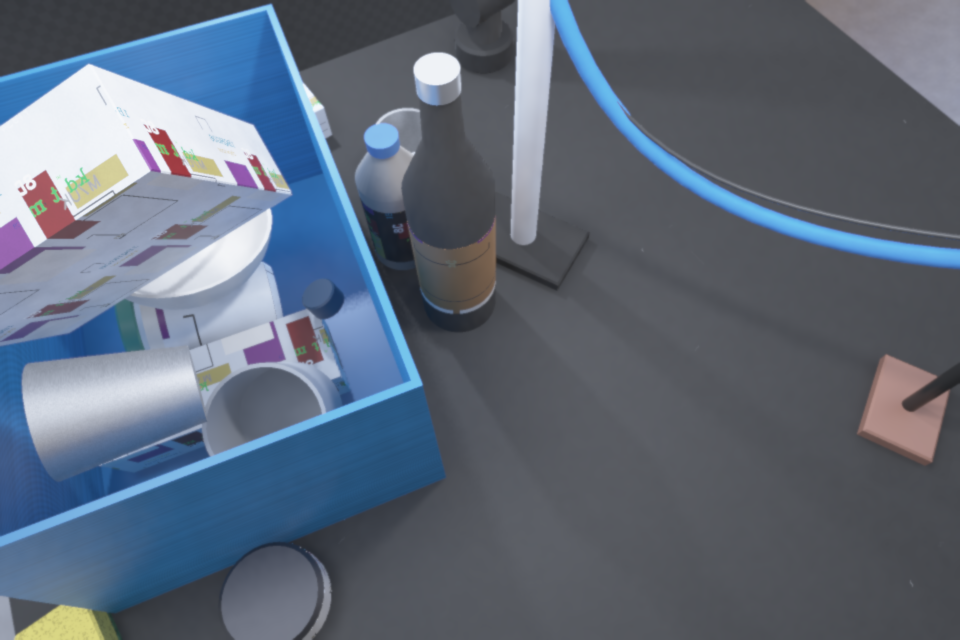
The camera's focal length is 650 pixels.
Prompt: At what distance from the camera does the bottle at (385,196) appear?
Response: 23.7 inches

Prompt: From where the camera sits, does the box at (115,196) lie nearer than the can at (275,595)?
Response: yes

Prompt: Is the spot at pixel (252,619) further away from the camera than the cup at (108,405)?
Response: yes

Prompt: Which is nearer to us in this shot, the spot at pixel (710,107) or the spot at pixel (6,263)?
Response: the spot at pixel (6,263)

